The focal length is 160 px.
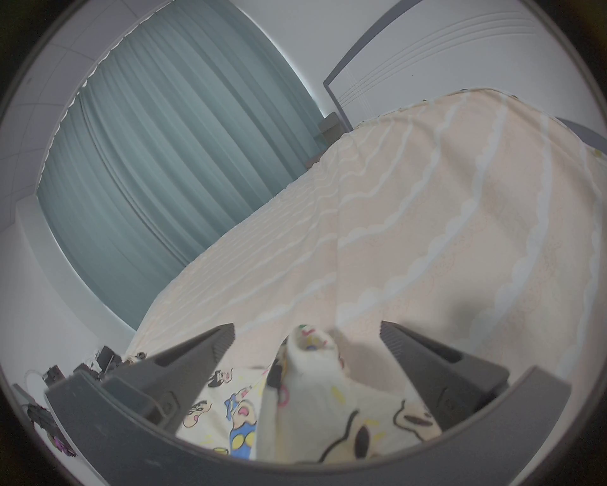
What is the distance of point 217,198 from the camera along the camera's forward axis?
47.87 inches

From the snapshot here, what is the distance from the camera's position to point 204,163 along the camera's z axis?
108.1cm

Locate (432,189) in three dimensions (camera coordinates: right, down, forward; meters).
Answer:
(0.162, -0.068, 0.168)

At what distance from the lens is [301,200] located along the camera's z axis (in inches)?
21.09

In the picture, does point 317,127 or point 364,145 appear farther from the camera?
point 317,127

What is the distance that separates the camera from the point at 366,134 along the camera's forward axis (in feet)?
1.189

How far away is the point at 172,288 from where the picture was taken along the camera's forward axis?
82.2cm

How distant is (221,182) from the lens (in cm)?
117.5

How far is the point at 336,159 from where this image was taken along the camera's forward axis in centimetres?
44.3

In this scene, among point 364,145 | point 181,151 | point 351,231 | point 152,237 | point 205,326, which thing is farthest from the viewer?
point 152,237

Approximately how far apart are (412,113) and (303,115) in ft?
4.044

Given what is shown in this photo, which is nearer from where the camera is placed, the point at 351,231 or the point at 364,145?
the point at 351,231

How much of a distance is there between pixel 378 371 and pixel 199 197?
148.1cm

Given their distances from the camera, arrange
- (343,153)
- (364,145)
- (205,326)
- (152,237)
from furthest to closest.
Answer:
(152,237) > (343,153) > (364,145) > (205,326)

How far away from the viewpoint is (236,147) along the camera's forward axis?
43.29 inches

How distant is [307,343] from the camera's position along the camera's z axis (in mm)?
109

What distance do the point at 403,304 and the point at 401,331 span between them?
6.0 centimetres

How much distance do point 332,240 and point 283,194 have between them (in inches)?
26.24

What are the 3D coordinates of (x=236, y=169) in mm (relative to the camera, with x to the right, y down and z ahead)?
(-528, -574, 1166)

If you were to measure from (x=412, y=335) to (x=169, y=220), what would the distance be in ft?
5.424

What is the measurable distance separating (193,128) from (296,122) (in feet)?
2.711

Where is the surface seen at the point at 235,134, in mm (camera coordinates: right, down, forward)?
(-521, -827, 1055)

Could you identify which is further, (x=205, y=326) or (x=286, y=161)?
(x=286, y=161)
